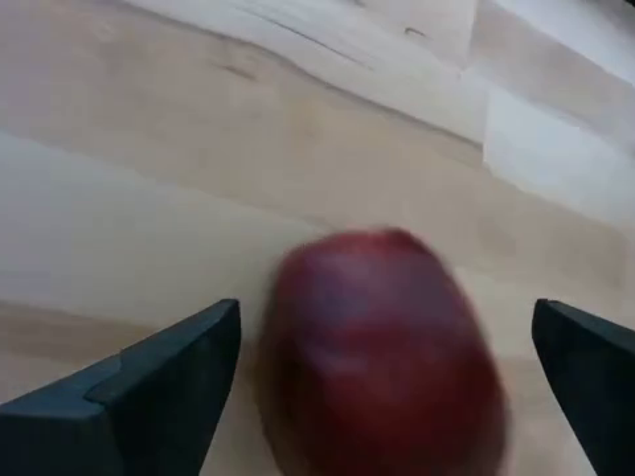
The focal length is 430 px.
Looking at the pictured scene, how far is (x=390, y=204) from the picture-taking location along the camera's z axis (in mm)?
165

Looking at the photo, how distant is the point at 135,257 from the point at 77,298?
0.019m

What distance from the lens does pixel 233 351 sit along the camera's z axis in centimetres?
10.2

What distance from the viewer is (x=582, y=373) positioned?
8.2cm

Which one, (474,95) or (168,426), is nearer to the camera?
(168,426)

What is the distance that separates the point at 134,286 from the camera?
13.2 cm

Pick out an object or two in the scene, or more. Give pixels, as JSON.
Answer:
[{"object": "dark maroon round fruit", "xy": [379, 357]}]

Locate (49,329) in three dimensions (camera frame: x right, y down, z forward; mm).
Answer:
(-74, 26, 124)

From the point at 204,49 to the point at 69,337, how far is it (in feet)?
0.327

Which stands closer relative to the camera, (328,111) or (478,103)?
(328,111)

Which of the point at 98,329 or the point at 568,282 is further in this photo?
the point at 568,282

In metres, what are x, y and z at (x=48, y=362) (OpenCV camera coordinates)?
(-0.074, 0.034, 0.122)

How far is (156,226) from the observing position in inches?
5.36

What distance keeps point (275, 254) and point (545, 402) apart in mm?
136

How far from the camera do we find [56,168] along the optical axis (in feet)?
0.423

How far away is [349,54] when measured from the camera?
0.167 metres

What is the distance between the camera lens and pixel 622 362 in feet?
0.235
